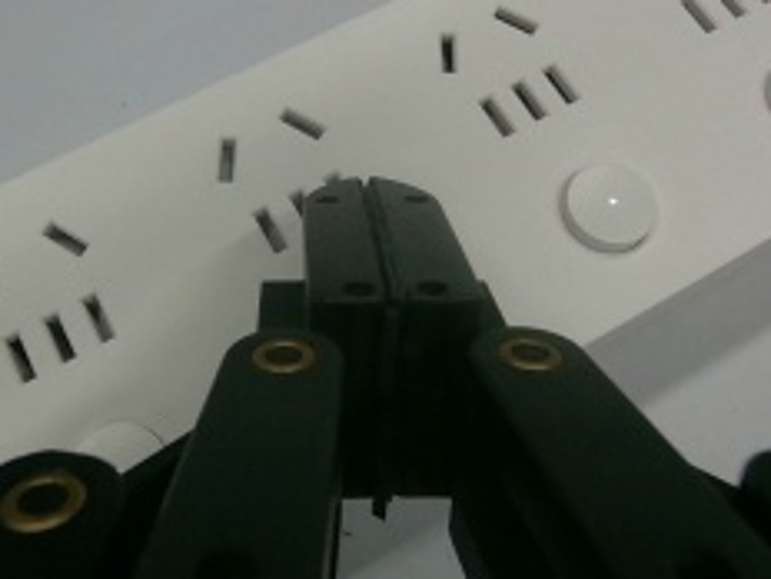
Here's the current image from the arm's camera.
- est. distance the power strip @ (656,81) to the round button @ (613,207) (cm): 2.6
- the round button @ (613,207) physical width (cm): 1.4
- the round button @ (613,207) z distance from camera (cm): 11.2
- the power strip distance to camera (cm): 12.1
